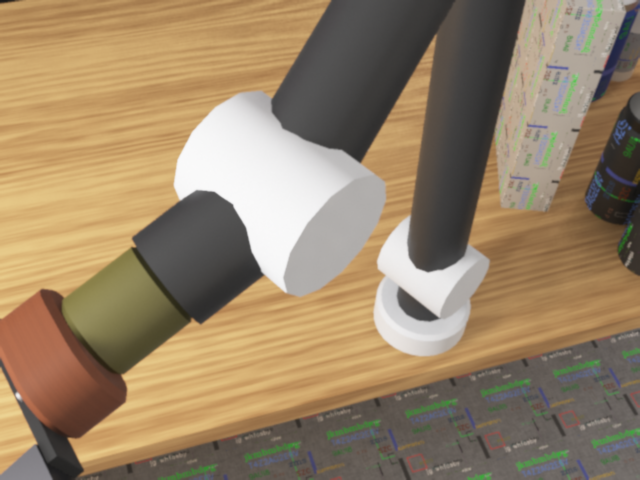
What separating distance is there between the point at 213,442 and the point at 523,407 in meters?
0.566

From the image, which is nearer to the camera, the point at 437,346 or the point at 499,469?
the point at 437,346

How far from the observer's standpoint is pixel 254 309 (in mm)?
909

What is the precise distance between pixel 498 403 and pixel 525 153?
0.826 m

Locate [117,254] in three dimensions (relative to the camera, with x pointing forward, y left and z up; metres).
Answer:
(0.942, 0.210, -0.015)

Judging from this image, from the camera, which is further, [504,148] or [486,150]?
[504,148]

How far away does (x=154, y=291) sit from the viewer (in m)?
0.416

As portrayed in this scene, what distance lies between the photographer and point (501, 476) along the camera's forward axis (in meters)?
1.576

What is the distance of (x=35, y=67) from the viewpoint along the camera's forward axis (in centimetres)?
111.4

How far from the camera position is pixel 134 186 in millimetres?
1002

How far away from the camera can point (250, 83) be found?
111.9 centimetres

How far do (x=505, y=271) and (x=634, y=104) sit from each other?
0.699 ft

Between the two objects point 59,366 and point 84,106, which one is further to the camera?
point 84,106

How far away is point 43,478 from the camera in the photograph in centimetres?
39.0

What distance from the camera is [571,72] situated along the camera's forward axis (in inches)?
33.87

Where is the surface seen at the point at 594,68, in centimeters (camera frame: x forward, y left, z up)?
(85.5, -25.9, 16.2)

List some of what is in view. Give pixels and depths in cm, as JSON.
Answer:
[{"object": "box", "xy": [550, 93], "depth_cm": 88.2}]

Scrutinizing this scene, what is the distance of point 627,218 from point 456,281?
29.9 centimetres
